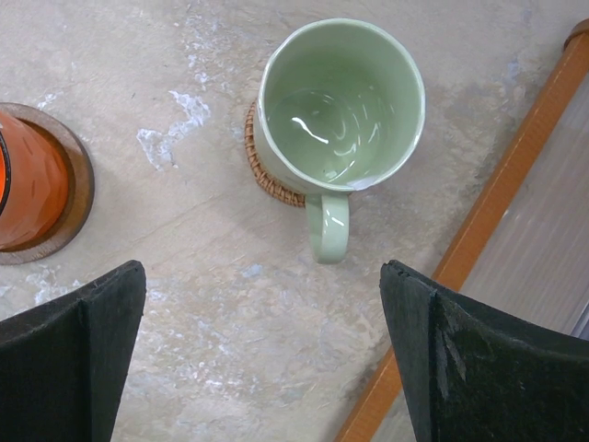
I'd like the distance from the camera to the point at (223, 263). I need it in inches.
about 11in
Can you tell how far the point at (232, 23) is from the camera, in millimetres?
about 291mm
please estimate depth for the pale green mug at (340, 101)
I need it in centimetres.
about 28cm
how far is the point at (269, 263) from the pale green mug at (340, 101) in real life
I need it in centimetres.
about 13cm
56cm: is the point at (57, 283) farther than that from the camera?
no
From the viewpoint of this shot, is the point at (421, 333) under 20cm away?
yes
